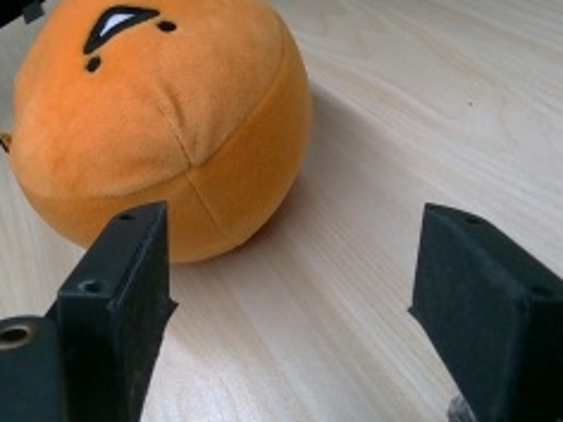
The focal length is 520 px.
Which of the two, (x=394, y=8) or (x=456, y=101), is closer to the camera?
(x=456, y=101)

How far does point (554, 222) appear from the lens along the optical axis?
0.19 meters

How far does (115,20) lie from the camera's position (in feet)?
0.56

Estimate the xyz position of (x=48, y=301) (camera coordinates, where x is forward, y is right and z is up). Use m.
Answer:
(0.243, -0.112, -0.044)

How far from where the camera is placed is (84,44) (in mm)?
170

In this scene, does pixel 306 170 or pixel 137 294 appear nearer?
pixel 137 294

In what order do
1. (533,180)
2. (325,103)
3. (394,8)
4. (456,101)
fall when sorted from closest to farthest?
1. (533,180)
2. (456,101)
3. (325,103)
4. (394,8)

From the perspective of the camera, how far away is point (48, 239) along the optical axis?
0.27 meters

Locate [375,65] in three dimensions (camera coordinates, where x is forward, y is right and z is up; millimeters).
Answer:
(278, 49, 77)

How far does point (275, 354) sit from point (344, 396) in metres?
0.03

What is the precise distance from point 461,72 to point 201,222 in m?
0.15

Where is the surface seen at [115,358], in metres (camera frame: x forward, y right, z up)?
(0.072, -0.024, -0.021)

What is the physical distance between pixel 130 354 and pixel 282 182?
0.12 meters

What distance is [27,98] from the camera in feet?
0.58

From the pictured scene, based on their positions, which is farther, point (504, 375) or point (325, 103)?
point (325, 103)

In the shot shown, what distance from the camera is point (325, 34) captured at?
1.026ft

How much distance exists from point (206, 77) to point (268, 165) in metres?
0.04

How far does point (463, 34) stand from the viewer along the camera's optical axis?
270mm

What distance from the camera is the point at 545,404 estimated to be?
0.07 m

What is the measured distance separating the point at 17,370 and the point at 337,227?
167 millimetres

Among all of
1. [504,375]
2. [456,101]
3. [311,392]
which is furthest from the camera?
[456,101]

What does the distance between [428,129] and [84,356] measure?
198 millimetres

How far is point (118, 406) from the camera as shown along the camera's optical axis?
0.243 feet
